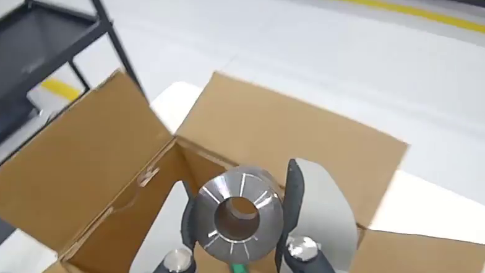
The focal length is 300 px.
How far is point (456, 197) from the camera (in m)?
0.522
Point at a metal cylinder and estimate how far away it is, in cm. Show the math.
Location: (216, 235)
Edge pixels: (239, 166), (239, 263)
Size in the image = 263 - 166 = 97 px
Physical size ~ 3.8 cm
Distance from the camera = focal length * physical size / size in the image = 300 * 3.8 / 97 = 11.8 cm
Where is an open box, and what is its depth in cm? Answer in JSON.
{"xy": [260, 134], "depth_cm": 42.4}
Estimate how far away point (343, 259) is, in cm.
9.2
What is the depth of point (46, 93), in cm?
172.2
